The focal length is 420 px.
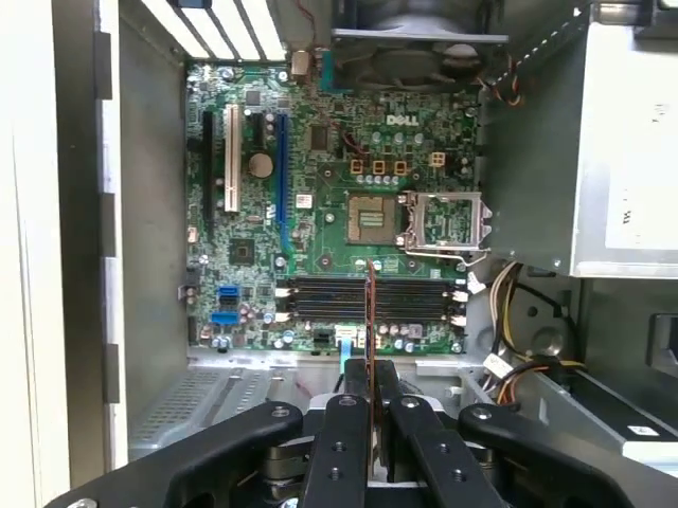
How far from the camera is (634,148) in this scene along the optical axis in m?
0.21

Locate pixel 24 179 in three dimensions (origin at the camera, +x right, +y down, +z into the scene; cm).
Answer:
(-27.9, -7.1, 36.7)

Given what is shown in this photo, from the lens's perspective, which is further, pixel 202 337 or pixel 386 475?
pixel 202 337

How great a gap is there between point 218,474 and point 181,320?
0.29 m

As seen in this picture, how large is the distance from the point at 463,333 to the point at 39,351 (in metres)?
0.39

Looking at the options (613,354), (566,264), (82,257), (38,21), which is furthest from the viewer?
(38,21)

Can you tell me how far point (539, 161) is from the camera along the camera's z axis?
25.7 cm

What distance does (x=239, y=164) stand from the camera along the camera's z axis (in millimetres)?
347

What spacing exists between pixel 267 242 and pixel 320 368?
127 millimetres

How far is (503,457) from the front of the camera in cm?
10.0

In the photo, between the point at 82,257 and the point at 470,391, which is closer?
the point at 82,257

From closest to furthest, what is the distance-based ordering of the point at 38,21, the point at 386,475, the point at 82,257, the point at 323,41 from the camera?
the point at 386,475 → the point at 82,257 → the point at 323,41 → the point at 38,21

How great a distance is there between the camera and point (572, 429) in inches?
10.90

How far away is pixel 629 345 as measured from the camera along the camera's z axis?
0.30m

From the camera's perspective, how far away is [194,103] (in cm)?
34.5

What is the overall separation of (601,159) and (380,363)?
15.9cm

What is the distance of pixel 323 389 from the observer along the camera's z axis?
38.4cm

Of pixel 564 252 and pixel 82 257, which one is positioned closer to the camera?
pixel 82 257

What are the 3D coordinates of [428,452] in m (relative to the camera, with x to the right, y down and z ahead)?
(0.018, 0.040, 0.086)

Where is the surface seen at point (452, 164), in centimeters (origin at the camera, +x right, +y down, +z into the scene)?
(9.5, -8.0, 35.2)

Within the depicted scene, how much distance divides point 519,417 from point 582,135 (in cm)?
16.8

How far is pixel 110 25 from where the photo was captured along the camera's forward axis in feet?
0.65

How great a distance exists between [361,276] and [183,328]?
0.16 meters
